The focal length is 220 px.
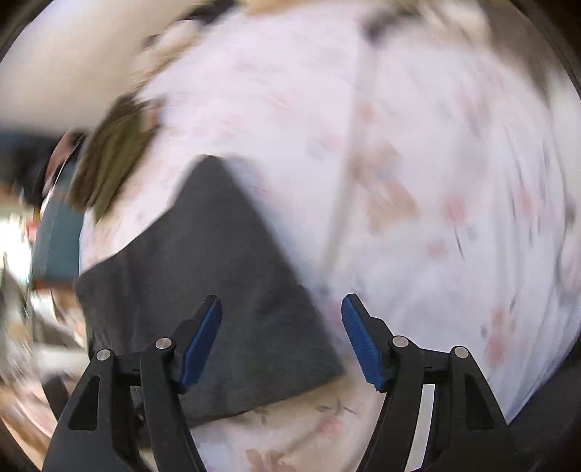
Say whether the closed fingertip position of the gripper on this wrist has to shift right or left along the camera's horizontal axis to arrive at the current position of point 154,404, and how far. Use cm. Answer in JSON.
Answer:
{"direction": "left", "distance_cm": 3.8}

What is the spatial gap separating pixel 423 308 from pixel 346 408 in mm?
84

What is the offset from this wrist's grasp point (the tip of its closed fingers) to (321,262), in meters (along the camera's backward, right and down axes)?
(-0.019, 0.026, -0.021)

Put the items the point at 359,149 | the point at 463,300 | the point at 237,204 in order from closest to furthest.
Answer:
the point at 463,300, the point at 359,149, the point at 237,204

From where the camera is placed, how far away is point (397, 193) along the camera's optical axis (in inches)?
5.13

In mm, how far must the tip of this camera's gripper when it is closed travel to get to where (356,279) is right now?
48

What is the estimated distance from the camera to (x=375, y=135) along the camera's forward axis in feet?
0.474

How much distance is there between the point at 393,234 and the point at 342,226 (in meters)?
0.036

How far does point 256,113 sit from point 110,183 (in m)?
0.385

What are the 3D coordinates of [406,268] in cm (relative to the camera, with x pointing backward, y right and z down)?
(-11.9, 7.5, 1.7)

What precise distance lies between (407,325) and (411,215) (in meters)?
0.068

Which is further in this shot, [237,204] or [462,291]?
[237,204]

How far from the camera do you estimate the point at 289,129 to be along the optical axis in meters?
0.188

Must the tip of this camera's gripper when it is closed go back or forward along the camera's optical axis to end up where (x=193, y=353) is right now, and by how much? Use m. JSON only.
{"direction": "back", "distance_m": 0.057}

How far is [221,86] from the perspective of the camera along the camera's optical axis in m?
0.279

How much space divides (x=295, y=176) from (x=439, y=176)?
111 millimetres

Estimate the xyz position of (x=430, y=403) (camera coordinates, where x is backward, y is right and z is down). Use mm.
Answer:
(-88, 94, 104)

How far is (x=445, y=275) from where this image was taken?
0.105 metres

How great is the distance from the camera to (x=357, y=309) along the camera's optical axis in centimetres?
9.8

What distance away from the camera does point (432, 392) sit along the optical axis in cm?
9.1

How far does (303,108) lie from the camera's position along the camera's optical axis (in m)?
0.185

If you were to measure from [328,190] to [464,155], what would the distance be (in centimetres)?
10.8

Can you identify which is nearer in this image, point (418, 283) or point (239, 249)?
point (418, 283)

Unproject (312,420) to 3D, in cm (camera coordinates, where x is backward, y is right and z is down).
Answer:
(-12.3, 2.3, 13.2)

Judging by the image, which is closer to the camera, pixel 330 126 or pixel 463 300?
pixel 463 300

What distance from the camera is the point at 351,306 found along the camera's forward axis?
3.96 inches

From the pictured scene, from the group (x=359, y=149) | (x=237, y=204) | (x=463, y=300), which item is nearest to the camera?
(x=463, y=300)
